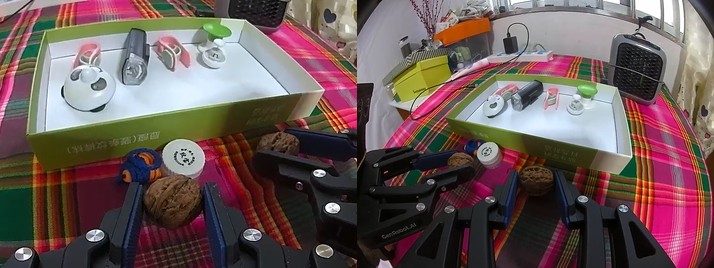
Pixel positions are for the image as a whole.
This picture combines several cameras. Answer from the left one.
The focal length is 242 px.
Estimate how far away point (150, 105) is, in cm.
19.7
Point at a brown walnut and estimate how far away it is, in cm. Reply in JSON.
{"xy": [171, 201], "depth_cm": 10.7}
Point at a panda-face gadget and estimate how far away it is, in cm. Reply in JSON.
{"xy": [88, 93], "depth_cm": 17.7}
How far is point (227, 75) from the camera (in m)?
0.242
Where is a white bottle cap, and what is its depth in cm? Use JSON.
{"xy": [183, 158], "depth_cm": 14.4}
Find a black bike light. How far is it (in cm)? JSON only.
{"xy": [135, 57], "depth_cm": 19.6}
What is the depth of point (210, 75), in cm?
23.9
